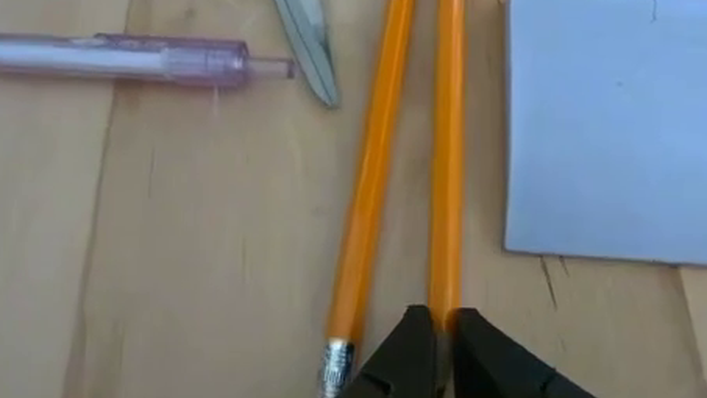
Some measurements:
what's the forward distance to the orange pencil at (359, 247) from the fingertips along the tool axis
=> ~12 millimetres.
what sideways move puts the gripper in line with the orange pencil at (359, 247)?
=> 19 millimetres to the left.
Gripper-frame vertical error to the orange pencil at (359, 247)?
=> 14 millimetres up.
